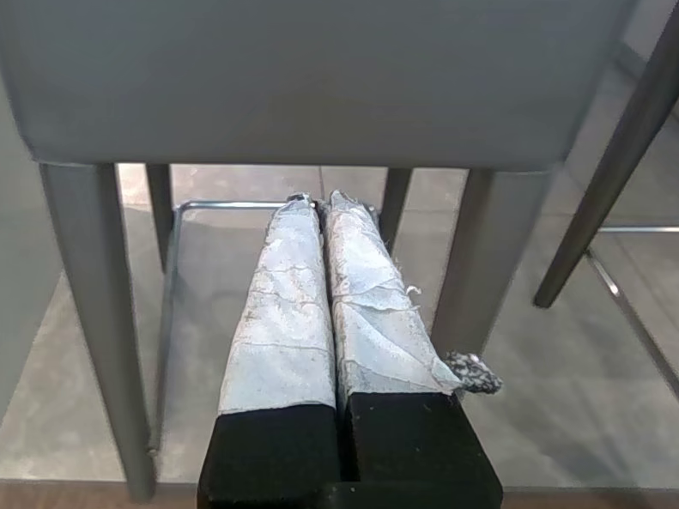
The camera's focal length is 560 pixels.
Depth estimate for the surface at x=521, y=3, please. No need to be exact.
Close to 31 cm.
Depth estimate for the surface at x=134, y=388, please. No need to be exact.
Close to 55 cm.
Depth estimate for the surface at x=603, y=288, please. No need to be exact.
Close to 110 cm.
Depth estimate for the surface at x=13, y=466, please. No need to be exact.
Close to 70 cm.
